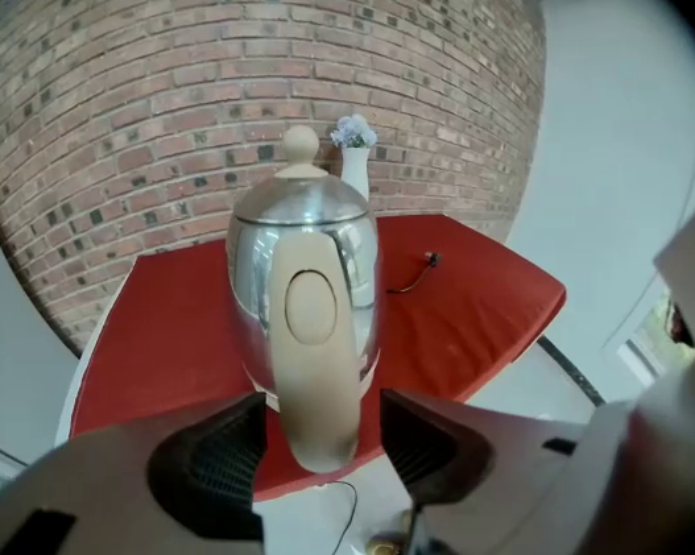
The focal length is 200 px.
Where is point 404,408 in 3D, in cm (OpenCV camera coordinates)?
(2.4, 5.3, 7.1)

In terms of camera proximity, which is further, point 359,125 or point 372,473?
point 359,125

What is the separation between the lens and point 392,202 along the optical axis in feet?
2.48

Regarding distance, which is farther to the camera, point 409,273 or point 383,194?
point 383,194

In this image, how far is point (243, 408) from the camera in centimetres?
6.3

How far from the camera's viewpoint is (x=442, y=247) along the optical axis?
58.1cm

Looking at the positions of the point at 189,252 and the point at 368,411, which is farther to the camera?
the point at 189,252

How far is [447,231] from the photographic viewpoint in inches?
27.89

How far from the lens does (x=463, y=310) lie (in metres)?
0.35

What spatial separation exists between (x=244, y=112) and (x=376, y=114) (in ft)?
1.30

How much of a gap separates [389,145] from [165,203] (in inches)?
28.62

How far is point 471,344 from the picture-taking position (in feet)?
0.94

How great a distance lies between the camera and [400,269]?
1.491 ft

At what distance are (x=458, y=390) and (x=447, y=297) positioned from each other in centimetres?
20.2

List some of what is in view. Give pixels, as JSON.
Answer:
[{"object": "beige handle", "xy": [315, 350]}]

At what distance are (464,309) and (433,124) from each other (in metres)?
0.71

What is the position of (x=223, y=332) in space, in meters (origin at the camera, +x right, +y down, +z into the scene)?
(-0.190, 0.085, 0.264)

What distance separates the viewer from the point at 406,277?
431 millimetres
